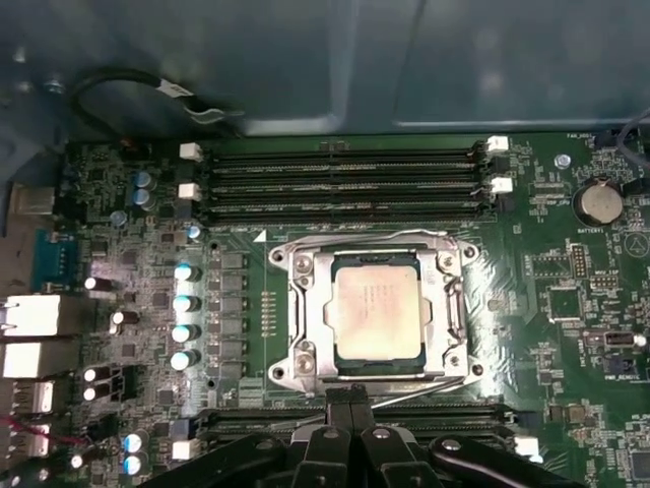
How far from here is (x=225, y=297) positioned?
0.190 m

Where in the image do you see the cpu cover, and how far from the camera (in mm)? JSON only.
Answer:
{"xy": [447, 309], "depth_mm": 188}

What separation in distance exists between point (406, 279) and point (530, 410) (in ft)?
0.277

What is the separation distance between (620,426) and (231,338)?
18.6cm

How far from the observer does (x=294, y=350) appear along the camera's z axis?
188 millimetres

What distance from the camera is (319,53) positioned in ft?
0.492

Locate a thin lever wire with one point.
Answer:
[394,401]

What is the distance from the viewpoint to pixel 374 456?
0.326 ft

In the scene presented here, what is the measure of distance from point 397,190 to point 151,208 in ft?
0.407

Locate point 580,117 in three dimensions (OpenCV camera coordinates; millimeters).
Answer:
(129, -65, 199)

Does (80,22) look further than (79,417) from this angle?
No

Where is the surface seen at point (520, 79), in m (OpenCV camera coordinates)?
(0.082, -0.070, 0.166)

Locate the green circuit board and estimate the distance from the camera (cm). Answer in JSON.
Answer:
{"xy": [548, 234], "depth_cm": 20.0}

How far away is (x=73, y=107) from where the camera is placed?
160 millimetres

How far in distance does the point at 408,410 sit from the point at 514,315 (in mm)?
68

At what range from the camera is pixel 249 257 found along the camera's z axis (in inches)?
7.84

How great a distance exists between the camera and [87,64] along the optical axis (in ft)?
0.491

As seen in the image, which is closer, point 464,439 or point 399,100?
point 464,439

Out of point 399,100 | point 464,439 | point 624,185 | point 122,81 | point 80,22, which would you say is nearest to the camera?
point 464,439

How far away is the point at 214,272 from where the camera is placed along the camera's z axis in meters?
0.198
